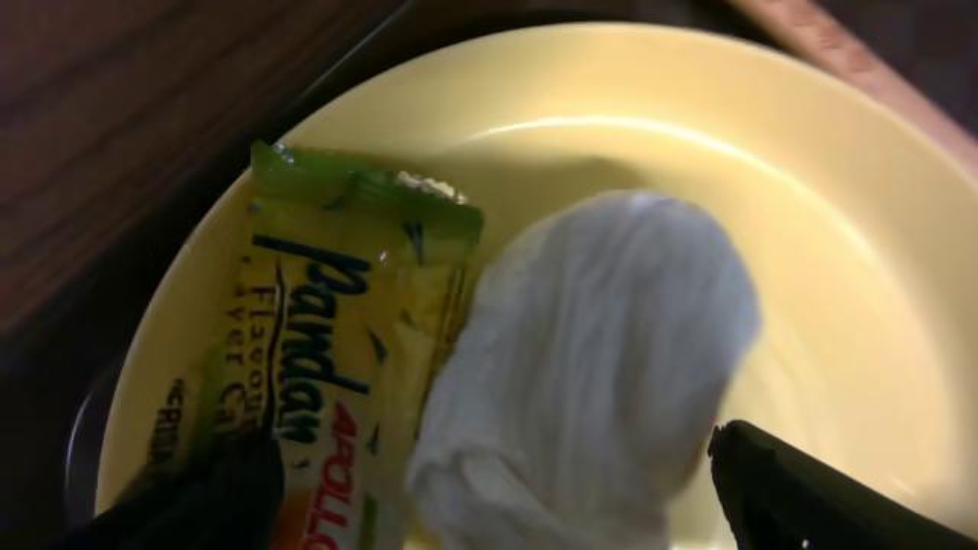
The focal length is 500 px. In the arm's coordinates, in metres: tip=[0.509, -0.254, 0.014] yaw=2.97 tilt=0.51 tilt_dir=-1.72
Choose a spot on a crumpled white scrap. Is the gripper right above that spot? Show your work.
Crumpled white scrap: pixel (604, 359)
Where the gripper would land: (487, 451)
Error right in the picture: about 0.021 m
Error up in the picture: about 0.019 m
Picture right, in the arm's axes = (cos(yaw), sin(yaw)) = (cos(2.97), sin(2.97)) = (-0.985, 0.171)
Picture up, in the arm's axes = (-sin(yaw), cos(yaw)) = (-0.171, -0.985)
Move = error right * picture right + error up * picture up = 0.021 * (-0.985, 0.171) + 0.019 * (-0.171, -0.985) = (-0.024, -0.015) m
Goal = tip + move = (0.509, -0.254) + (-0.024, -0.015) = (0.485, -0.269) m
Length of the move = sqrt((-0.024)^2 + (-0.015)^2) = 0.028 m
Lined up (within 0.02 m)? 0.028 >= 0.02, so no
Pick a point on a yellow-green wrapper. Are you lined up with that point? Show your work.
Yellow-green wrapper: pixel (329, 344)
Where the gripper would land: (487, 451)
Error right in the picture: about -0.029 m
Error up in the picture: about 0.020 m
Picture right, in the arm's axes = (cos(yaw), sin(yaw)) = (cos(2.97), sin(2.97)) = (-0.985, 0.171)
Picture up, in the arm's axes = (-sin(yaw), cos(yaw)) = (-0.171, -0.985)
Move = error right * picture right + error up * picture up = -0.029 * (-0.985, 0.171) + 0.020 * (-0.171, -0.985) = (0.025, -0.025) m
Goal = tip + move = (0.509, -0.254) + (0.025, -0.025) = (0.534, -0.279) m
Length of the move = sqrt(0.025^2 + (-0.025)^2) = 0.035 m
Lined up (within 0.02 m)? 0.035 >= 0.02, so no
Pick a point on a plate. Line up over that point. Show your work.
Plate: pixel (856, 260)
Where the gripper would land: (487, 451)
Error right in the picture: about 0.074 m
Error up in the picture: about 0.038 m
Picture right, in the arm's axes = (cos(yaw), sin(yaw)) = (cos(2.97), sin(2.97)) = (-0.985, 0.171)
Picture up, in the arm's axes = (-sin(yaw), cos(yaw)) = (-0.171, -0.985)
Move = error right * picture right + error up * picture up = 0.074 * (-0.985, 0.171) + 0.038 * (-0.171, -0.985) = (-0.079, -0.025) m
Goal = tip + move = (0.509, -0.254) + (-0.079, -0.025) = (0.430, -0.279) m
Length of the move = sqrt((-0.079)^2 + (-0.025)^2) = 0.083 m
Lined up already (within 0.02 m)? 0.083 >= 0.02, so no
